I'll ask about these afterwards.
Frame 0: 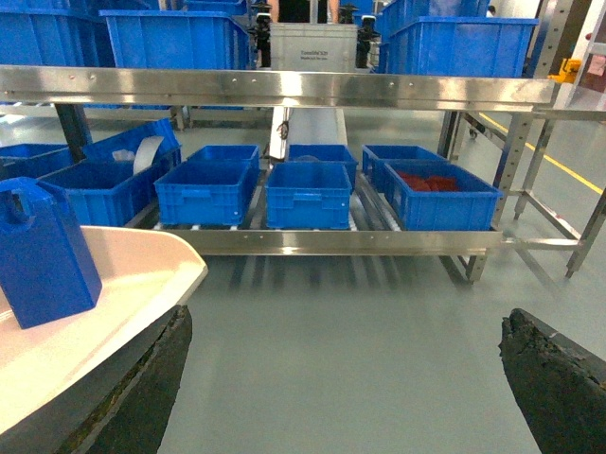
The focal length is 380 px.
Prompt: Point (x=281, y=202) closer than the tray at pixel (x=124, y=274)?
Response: No

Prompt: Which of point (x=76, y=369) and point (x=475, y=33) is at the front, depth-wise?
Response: Point (x=76, y=369)

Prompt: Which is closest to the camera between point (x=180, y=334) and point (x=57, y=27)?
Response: Point (x=180, y=334)

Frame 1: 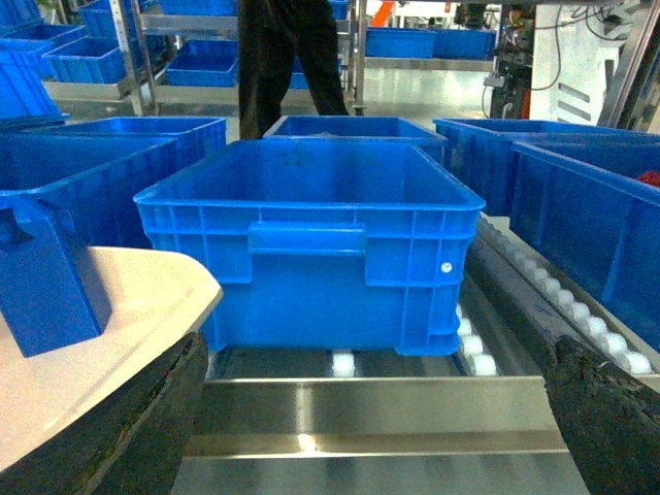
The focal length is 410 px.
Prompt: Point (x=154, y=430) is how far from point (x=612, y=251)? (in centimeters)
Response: 58.5 cm

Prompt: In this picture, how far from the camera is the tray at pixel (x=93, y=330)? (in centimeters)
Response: 26.9 cm

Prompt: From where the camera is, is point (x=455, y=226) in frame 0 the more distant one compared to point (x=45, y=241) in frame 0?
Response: Yes

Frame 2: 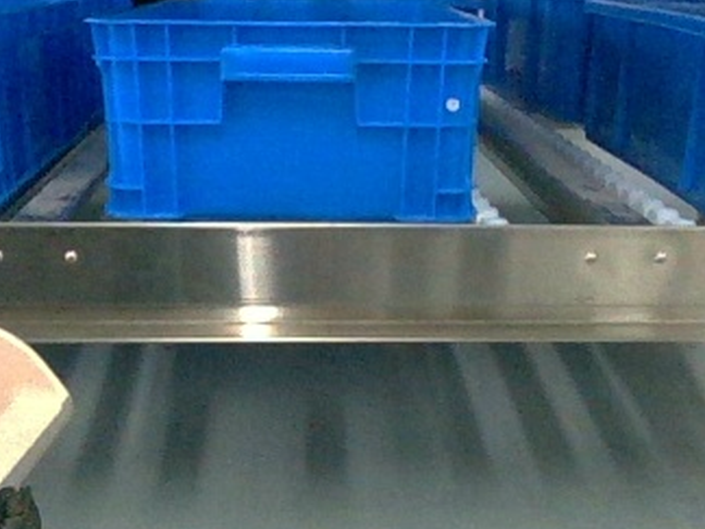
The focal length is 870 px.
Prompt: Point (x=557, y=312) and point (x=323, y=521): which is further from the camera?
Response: Point (x=323, y=521)

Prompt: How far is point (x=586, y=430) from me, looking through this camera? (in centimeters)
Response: 121.2 cm

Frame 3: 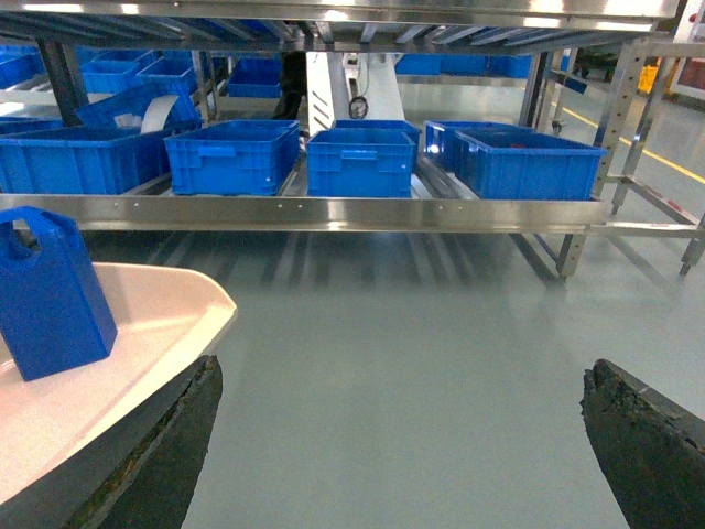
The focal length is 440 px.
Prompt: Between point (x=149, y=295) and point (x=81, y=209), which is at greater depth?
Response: Point (x=81, y=209)

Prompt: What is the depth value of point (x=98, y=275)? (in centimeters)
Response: 28.8 cm

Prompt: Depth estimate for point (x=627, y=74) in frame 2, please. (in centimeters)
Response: 96.0 cm

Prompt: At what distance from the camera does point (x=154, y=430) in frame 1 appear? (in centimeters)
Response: 7.6 cm

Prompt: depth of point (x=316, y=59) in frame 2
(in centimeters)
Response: 69.0 cm

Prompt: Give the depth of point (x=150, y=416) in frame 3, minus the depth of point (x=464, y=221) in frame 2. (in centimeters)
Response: -68.2 cm

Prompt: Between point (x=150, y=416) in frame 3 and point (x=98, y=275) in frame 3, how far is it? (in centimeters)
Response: 25.1 cm

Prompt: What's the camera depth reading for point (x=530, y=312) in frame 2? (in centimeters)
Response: 72.0 cm

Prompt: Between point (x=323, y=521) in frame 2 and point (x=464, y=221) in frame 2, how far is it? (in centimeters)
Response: 44.7 cm

